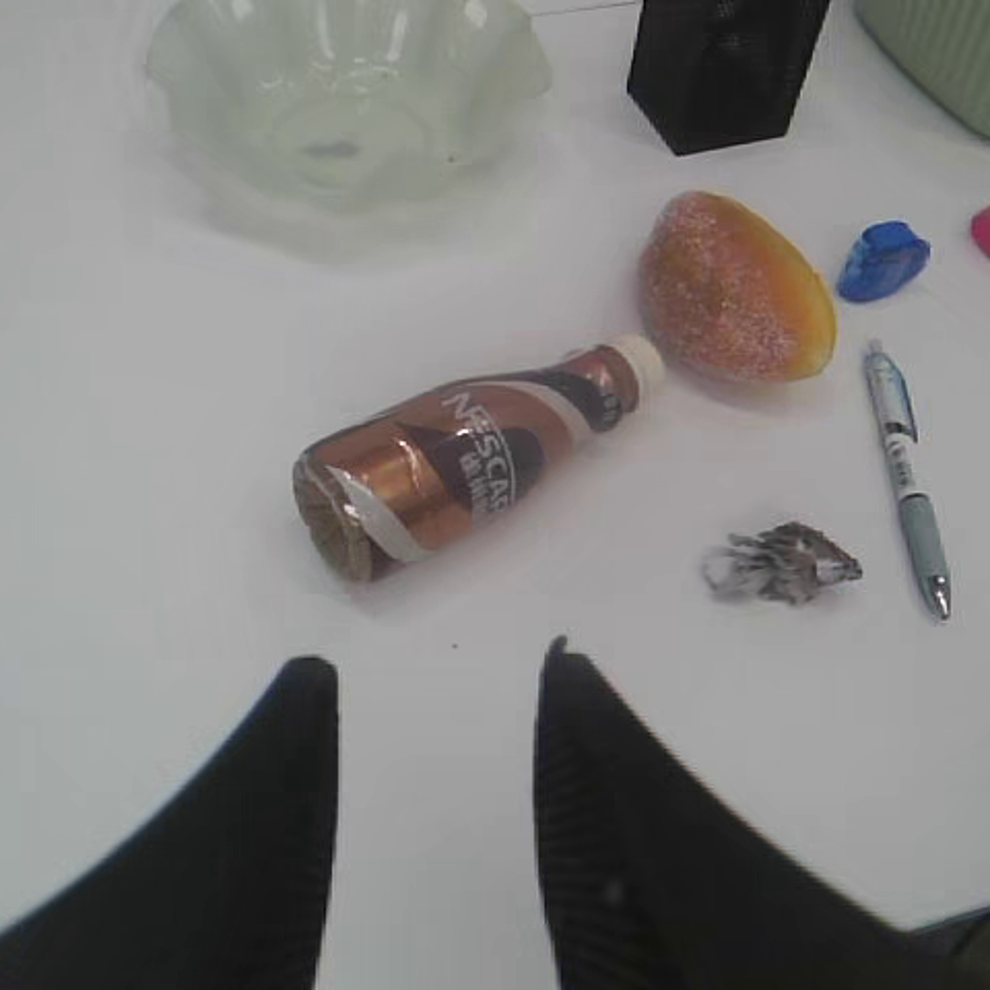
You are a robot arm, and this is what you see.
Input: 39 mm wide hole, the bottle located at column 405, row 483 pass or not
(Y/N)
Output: N
